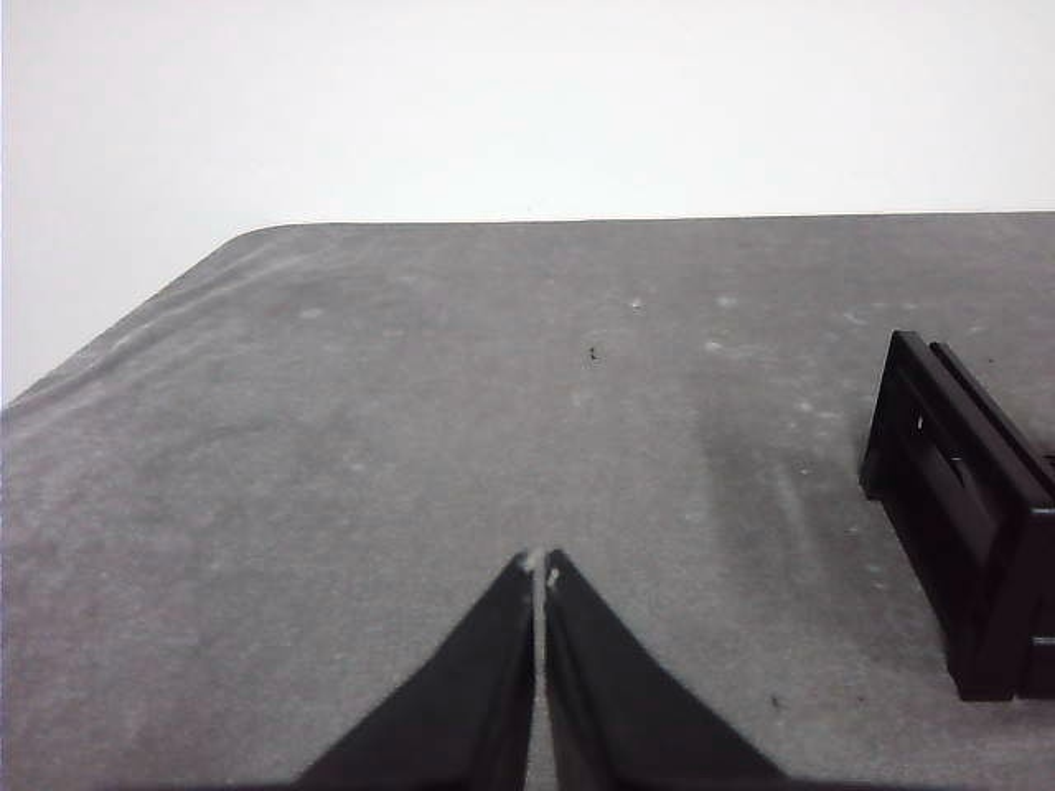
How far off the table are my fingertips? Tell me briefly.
I'd estimate 12.9 centimetres.

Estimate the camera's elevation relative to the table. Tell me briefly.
It's 21.6 centimetres up.

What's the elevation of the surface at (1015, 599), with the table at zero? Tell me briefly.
Its height is 4.3 centimetres.

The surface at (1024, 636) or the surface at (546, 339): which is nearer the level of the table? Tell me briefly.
The surface at (546, 339) is lower.

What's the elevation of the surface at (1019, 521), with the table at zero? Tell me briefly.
Its height is 7.1 centimetres.

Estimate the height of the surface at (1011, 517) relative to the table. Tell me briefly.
It's 6.9 centimetres up.

